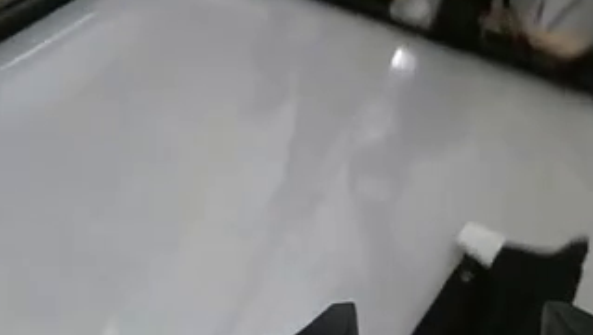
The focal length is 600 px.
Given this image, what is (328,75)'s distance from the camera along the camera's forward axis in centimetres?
63.2

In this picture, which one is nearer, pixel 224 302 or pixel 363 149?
pixel 224 302

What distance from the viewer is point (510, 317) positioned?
39.4 cm

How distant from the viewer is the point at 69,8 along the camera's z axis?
0.65 meters

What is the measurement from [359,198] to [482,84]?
27.1 centimetres

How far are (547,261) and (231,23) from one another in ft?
1.38

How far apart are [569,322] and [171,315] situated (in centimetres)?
31.9

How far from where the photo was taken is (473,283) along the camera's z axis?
41.8cm

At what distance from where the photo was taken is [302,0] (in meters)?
0.76

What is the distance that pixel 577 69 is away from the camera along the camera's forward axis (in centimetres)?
70.1

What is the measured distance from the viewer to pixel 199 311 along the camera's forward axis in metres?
0.38

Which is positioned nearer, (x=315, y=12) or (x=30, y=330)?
(x=30, y=330)

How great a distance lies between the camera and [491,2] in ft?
2.33

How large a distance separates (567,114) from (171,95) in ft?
1.39

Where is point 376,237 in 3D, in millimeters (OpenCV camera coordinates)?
(62, 53, 454)

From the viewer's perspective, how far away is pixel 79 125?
20.05 inches

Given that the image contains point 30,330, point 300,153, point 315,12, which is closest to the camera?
point 30,330

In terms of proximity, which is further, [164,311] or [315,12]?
[315,12]

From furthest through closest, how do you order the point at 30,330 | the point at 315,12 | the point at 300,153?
1. the point at 315,12
2. the point at 300,153
3. the point at 30,330

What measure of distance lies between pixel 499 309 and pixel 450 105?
0.28 m

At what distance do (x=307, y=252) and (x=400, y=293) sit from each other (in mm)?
73

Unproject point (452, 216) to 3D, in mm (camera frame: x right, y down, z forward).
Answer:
(130, 40, 488)

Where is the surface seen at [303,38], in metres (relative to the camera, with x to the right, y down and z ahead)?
(0.012, -0.141, 0.688)
